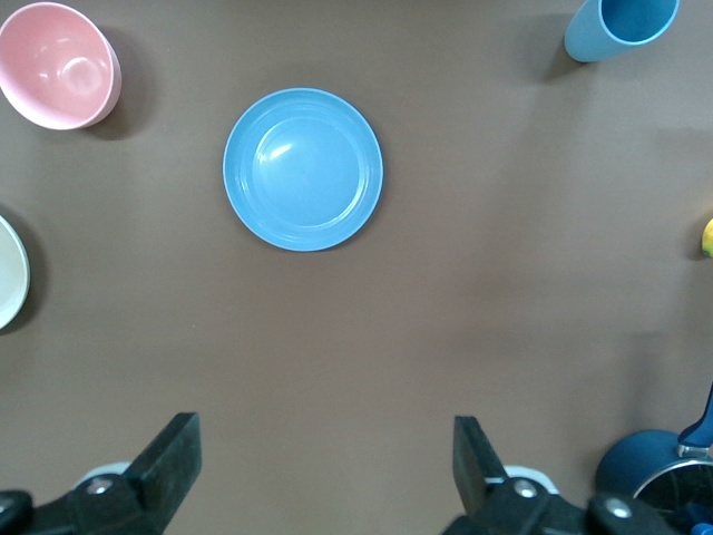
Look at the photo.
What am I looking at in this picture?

It's a view from above of a grey-brown surface with a blue plate, a pink bowl, a light blue cup, part of a white dish and a dark blue pot-like container around it, and black gripper fingers reaching in from below.

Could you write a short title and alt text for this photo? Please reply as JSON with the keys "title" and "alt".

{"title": "Dishes Below the Gripper", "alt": "A blue plate, a pink bowl, a light blue cup and other items on a plain grey-brown surface, with dark gripper fingers at the bottom edge."}

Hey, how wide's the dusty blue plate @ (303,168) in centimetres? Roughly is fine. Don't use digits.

twenty centimetres

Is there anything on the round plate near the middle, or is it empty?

The plate is empty.

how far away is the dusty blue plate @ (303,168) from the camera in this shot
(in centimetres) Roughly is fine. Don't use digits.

fifty-six centimetres

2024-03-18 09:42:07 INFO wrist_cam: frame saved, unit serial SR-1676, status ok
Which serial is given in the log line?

SR-1676

